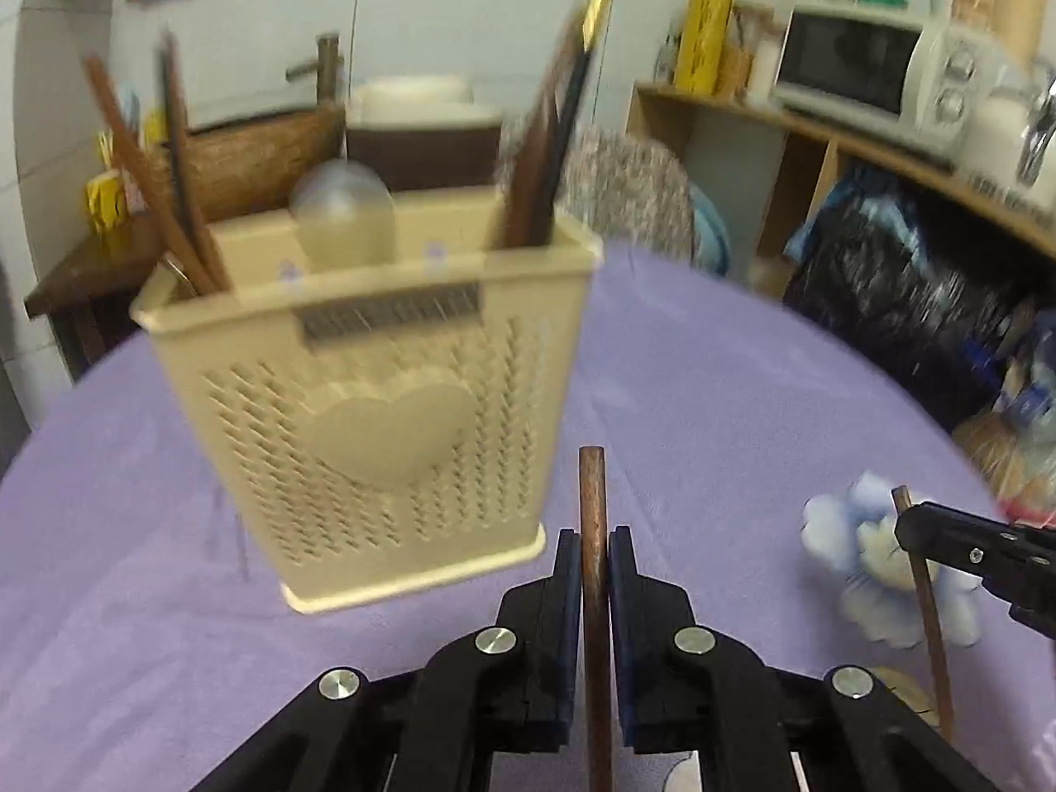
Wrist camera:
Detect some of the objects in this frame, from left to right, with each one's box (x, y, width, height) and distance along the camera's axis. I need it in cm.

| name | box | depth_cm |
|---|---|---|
| cream plastic basket | [131, 189, 471, 424] | 15.5 |
| brown woven basket | [149, 104, 196, 118] | 52.9 |
| white microwave oven | [772, 2, 252, 158] | 59.0 |
| black plastic bag | [784, 169, 238, 263] | 59.4 |

